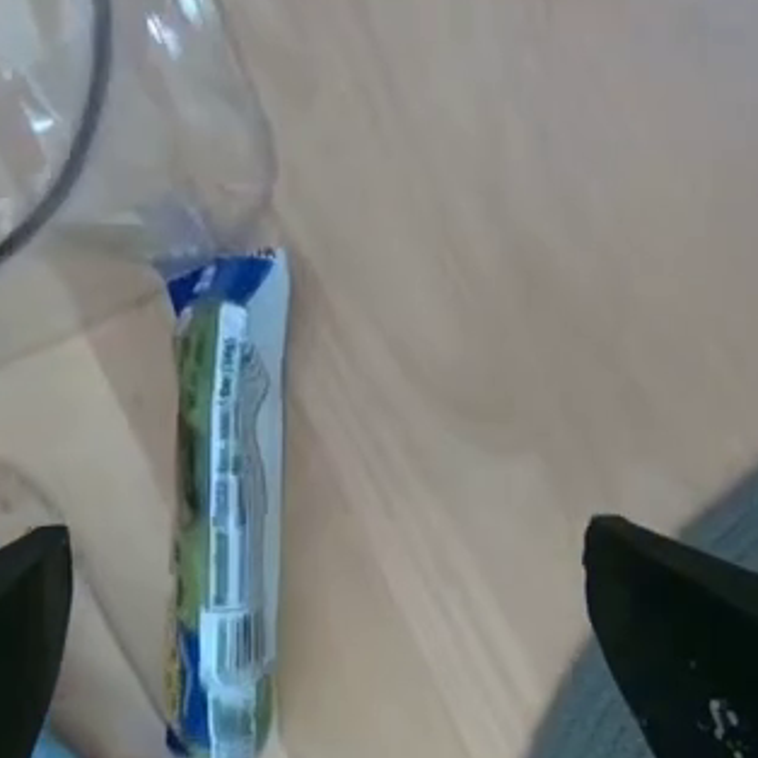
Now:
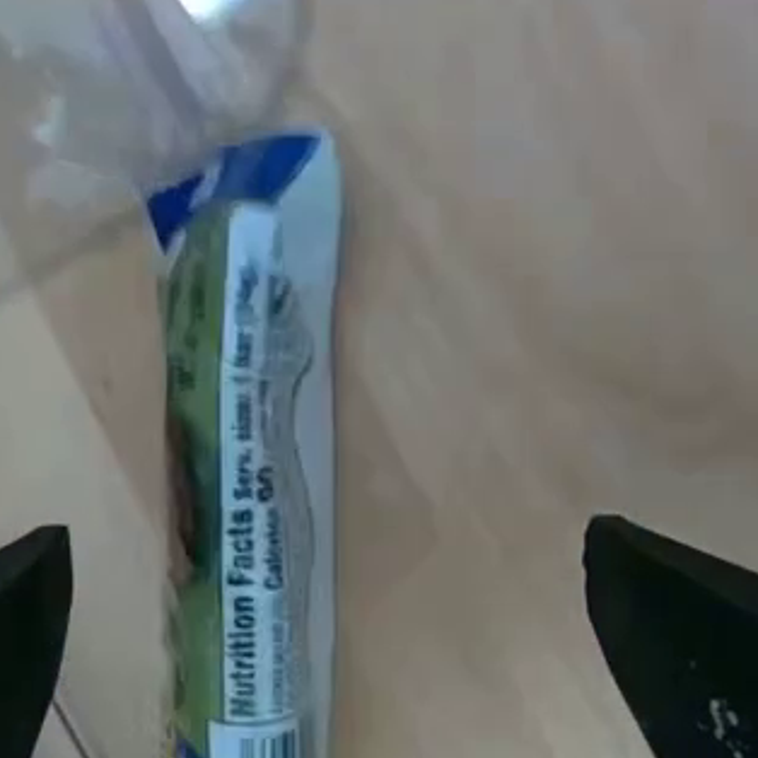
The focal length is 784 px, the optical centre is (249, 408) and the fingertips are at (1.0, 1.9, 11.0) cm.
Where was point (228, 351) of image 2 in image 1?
[216, 387]
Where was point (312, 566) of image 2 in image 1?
[266, 516]
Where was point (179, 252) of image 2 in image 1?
[188, 320]
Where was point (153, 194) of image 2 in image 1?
[171, 279]
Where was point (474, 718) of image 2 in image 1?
[369, 618]
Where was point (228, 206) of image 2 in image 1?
[217, 302]
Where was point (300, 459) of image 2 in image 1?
[259, 450]
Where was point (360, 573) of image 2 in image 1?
[298, 524]
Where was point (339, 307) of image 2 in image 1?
[287, 357]
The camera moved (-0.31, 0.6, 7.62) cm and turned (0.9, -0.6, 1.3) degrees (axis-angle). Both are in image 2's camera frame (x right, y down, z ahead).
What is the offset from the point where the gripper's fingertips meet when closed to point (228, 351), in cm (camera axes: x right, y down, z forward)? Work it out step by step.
Same point in image 1: (216, 387)
Lens distortion: small
Corrected for the turn = (216, 387) rotated by (-0.9, 0.6, -1.3) degrees = (224, 400)
Parallax in y = 400 − 351 = 49 px
Pixels from centre = 400 − 408 = -8 px
Depth = (focal length × move down − pixels from centre × move ahead) / parallax = (784 × 0.6 − (-8) × 7.62) / 49 = (470.4 − (-60.96)) / 49 = 531.36 / 49 = 10.8 cm
Right of the camera = (x − centre x) × depth / focal length = (228 − 249) × 10.8 / 784 = -0.3 cm
Down from the camera = (y − centre y) × depth / focal length = (351 − 408) × 10.8 / 784 = -0.8 cm
Offset = (right, down, depth) − fingertips = (-0.3, -0.8, 10.8) − (1.0, 1.9, 11.0) = (-1.3, -2.7, -0.2) cm
Between the fingers? no
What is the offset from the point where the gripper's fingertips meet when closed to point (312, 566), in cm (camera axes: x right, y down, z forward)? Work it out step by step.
Same point in image 1: (266, 516)
Lens distortion: small
Corrected for the turn = (266, 516) rotated by (-0.9, 0.6, -1.3) degrees = (277, 528)
Parallax in y = 528 − 566 = -38 px
Pixels from centre = 528 − 408 = 120 px
Depth = (focal length × move down − pixels from centre × move ahead) / parallax = (784 × 0.6 − 120 × 7.62) / (-38) = (470.4 − 914.4) / (-38) = -444 / (-38) = 11.7 cm
Right of the camera = (x − centre x) × depth / focal length = (312 − 249) × 11.7 / 784 = 0.9 cm
Down from the camera = (y − centre y) × depth / focal length = (566 − 408) × 11.7 / 784 = 2.4 cm
Offset = (right, down, depth) − fingertips = (0.9, 2.4, 11.7) − (1.0, 1.9, 11.0) = (-0.1, 0.5, 0.7) cm
Between the fingers? maybe
